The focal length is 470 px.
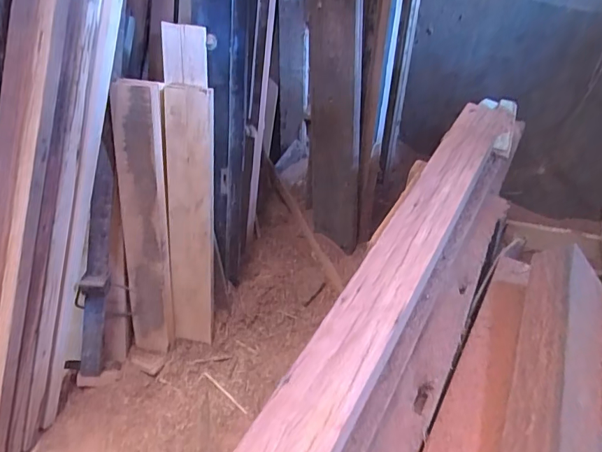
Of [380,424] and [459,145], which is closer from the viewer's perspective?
[380,424]

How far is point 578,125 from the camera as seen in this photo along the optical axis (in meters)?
1.539

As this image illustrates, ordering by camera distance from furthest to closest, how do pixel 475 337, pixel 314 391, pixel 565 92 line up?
pixel 565 92
pixel 475 337
pixel 314 391

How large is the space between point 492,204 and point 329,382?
68.1cm

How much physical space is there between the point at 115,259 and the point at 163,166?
29.3cm

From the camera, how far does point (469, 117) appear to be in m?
0.946

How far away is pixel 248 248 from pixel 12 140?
0.776 m

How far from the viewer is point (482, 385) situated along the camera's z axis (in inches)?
27.59

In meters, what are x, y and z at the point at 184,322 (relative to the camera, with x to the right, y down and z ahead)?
(-0.343, 0.282, 1.368)

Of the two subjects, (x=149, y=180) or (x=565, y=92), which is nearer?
(x=149, y=180)

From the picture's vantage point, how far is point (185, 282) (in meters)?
1.326

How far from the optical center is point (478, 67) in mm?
1605

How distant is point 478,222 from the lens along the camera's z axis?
931 millimetres

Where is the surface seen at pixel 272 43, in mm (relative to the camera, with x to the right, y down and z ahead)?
(-97, -618, 1580)

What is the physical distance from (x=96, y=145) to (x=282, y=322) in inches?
30.00

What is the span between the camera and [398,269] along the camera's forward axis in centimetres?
61.3

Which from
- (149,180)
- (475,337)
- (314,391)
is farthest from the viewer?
(149,180)

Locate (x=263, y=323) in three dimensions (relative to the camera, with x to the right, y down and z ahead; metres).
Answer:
(-0.121, 0.312, 1.488)

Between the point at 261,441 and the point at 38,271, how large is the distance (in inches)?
34.26

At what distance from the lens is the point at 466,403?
0.687 meters

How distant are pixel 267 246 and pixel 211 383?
50.7 cm

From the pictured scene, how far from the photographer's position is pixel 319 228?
5.169 ft

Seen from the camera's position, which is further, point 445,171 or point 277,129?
point 277,129
